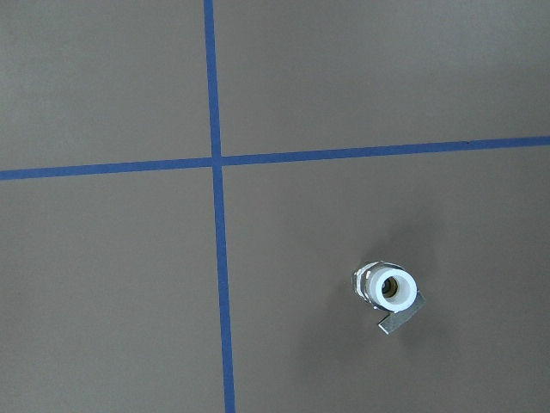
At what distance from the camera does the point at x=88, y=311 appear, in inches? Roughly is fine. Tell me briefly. The depth of the point at x=88, y=311 is 16 in.
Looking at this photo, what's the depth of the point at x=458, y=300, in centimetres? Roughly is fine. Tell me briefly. In camera coordinates, the point at x=458, y=300 has a depth of 41 cm.
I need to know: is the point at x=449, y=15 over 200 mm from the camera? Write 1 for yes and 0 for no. 1
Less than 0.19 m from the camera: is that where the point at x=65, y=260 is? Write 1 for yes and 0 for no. 0
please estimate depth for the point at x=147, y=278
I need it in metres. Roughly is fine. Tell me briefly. In this image, the depth of the point at x=147, y=278 is roughly 0.41 m.
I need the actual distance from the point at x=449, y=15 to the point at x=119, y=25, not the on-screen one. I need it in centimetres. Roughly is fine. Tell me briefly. From the point at x=449, y=15 to the point at x=119, y=25 it is 36 cm.
